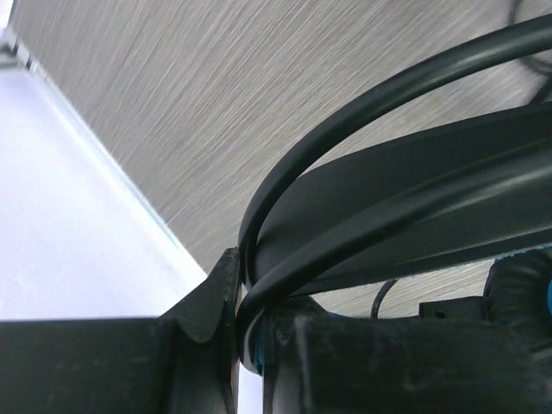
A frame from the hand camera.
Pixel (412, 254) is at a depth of 3.1 inches.
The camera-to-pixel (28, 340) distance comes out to 1.3 inches.
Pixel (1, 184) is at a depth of 18.4 inches.
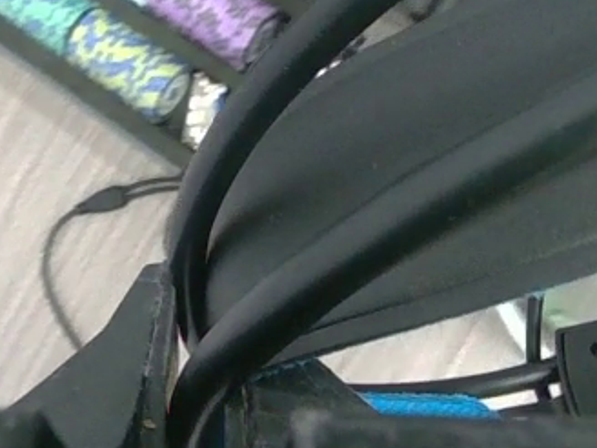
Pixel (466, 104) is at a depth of 3.8 inches.
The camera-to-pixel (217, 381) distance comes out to 3.6 inches.
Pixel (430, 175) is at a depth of 3.0 inches.
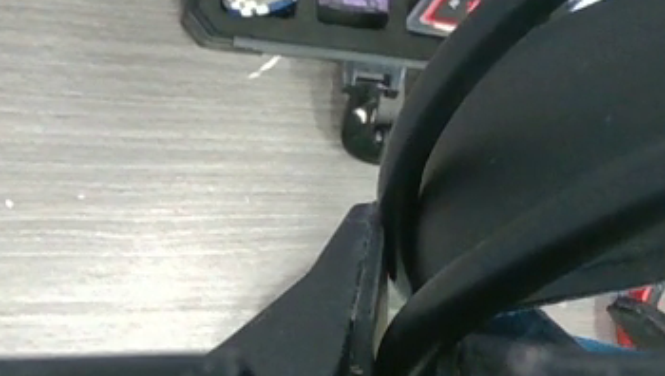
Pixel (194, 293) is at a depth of 19.7 inches.
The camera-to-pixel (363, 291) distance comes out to 4.0 inches.
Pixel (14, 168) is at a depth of 18.4 inches.
